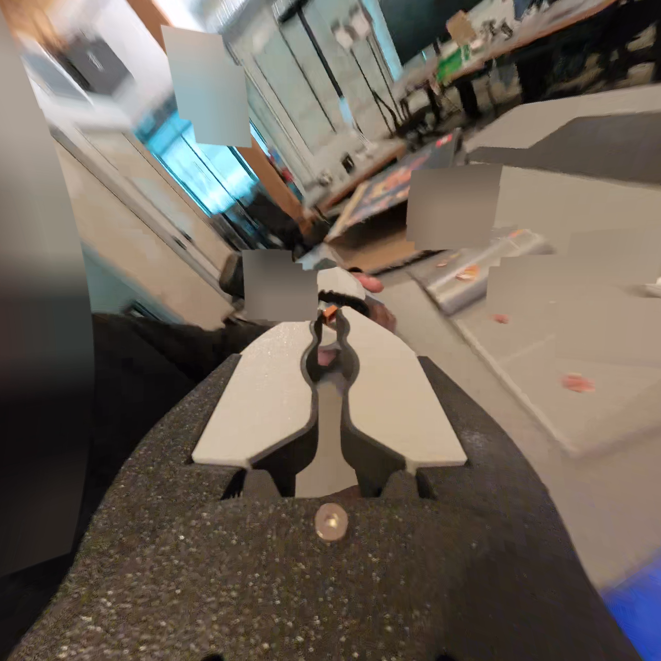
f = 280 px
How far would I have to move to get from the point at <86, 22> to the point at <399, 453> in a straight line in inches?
around 196 in
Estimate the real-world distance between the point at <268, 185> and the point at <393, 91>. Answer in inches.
around 137 in
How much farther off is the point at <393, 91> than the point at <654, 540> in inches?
around 175 in
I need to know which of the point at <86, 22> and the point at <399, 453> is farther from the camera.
the point at <86, 22>
